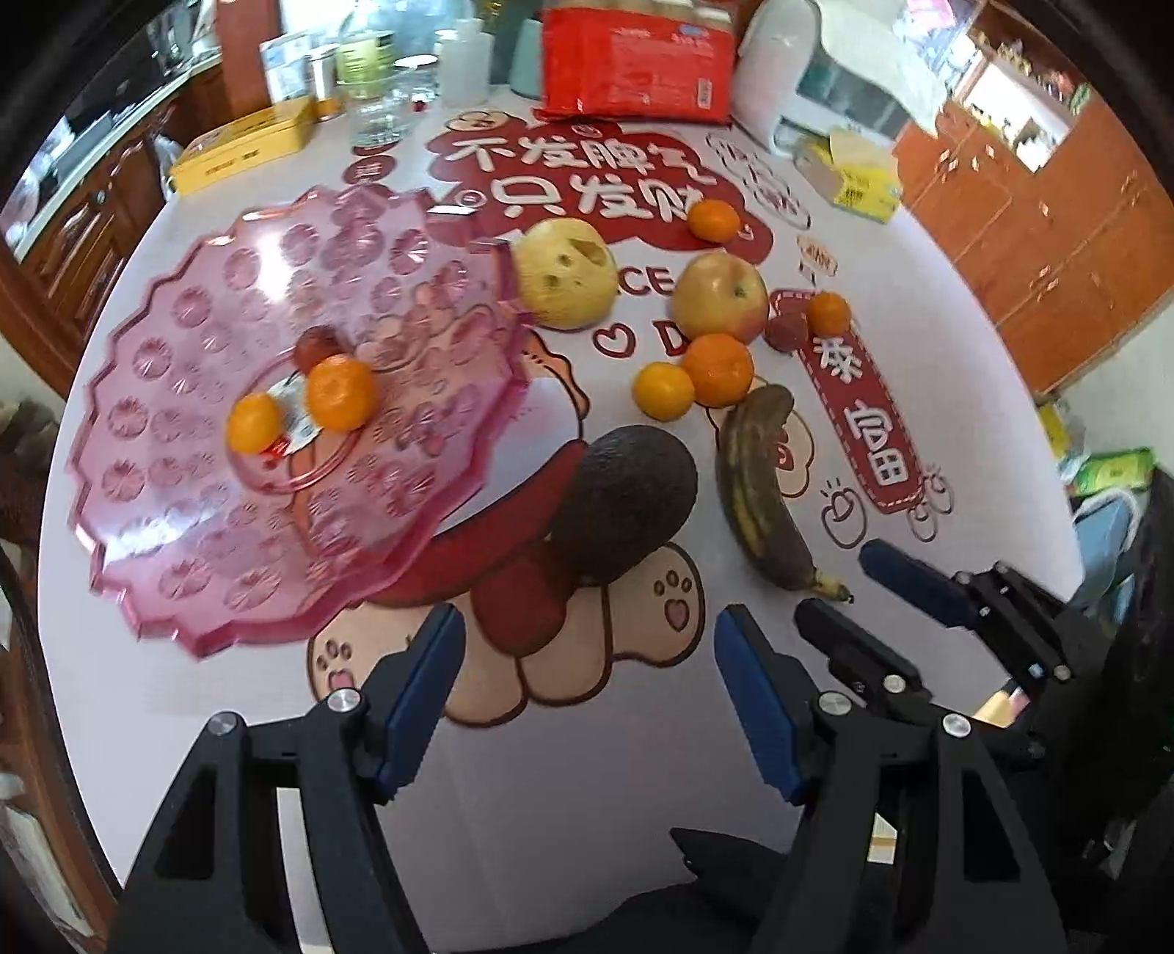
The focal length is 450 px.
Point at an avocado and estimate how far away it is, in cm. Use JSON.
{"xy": [629, 498], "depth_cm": 19.1}
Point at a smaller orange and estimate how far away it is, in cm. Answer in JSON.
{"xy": [719, 365], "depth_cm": 24.4}
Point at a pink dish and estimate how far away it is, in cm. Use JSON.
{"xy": [213, 548], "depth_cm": 16.5}
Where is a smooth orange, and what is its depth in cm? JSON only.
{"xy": [340, 385], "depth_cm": 19.7}
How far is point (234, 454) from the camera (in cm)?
20.6
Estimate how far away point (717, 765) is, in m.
0.20
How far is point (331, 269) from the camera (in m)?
0.23
